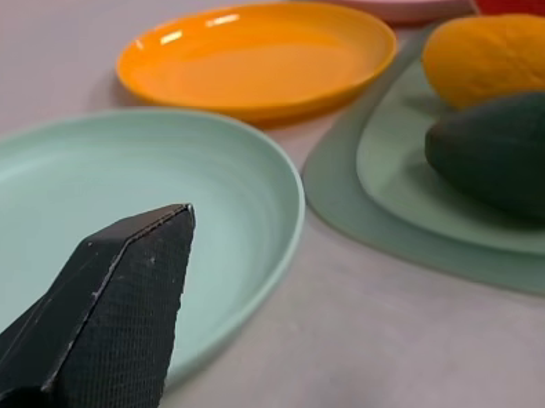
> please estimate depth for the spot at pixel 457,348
The spot at pixel 457,348 sits 18.1 cm from the camera.
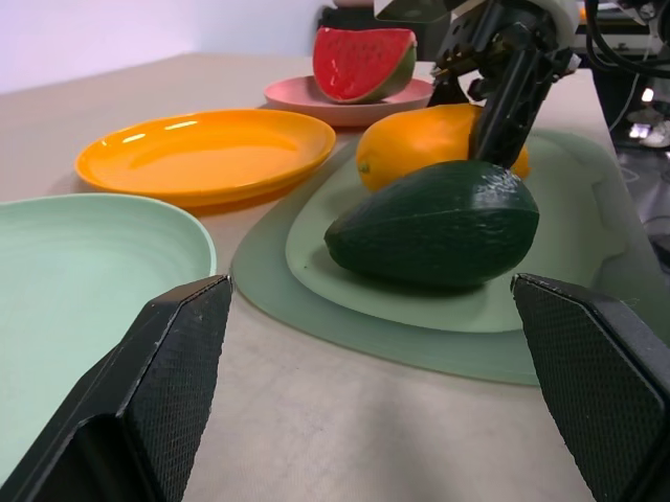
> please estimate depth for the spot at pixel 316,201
The spot at pixel 316,201 sits 25.9 cm from the camera.
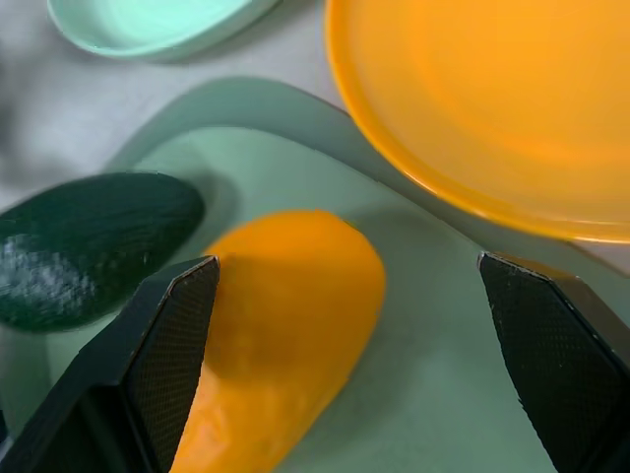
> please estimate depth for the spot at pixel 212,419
The spot at pixel 212,419 sits 9.3 cm from the camera.
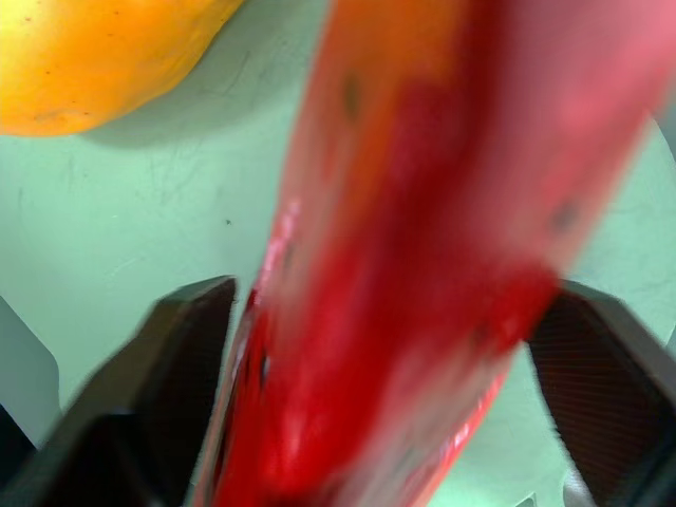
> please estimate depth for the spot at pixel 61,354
The spot at pixel 61,354 sits 12.7 cm from the camera.
